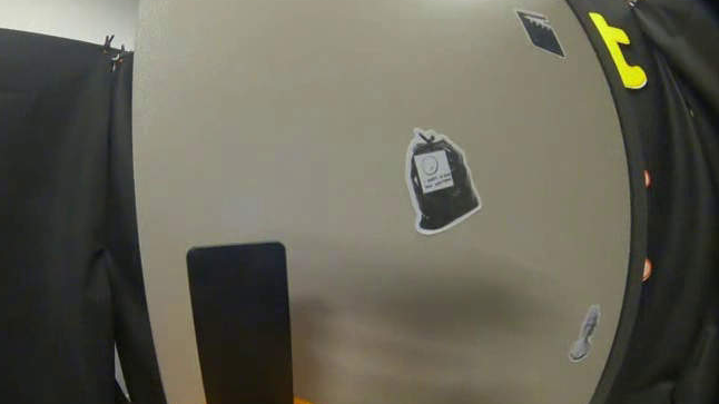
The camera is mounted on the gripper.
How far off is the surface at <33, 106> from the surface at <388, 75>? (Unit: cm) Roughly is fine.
approximately 124 centimeters
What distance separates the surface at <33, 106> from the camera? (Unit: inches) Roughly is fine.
approximately 30 inches
